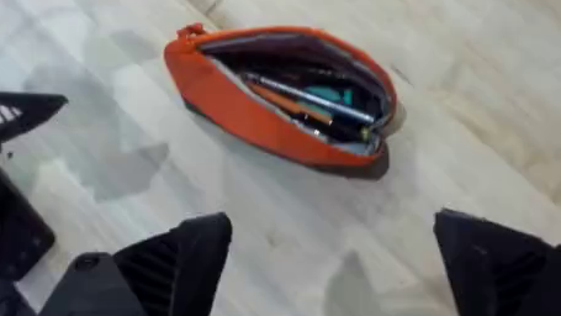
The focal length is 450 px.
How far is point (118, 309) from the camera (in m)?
0.123
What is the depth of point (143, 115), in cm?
49.8
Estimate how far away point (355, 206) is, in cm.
44.4
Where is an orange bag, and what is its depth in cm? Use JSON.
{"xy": [205, 54], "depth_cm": 39.3}
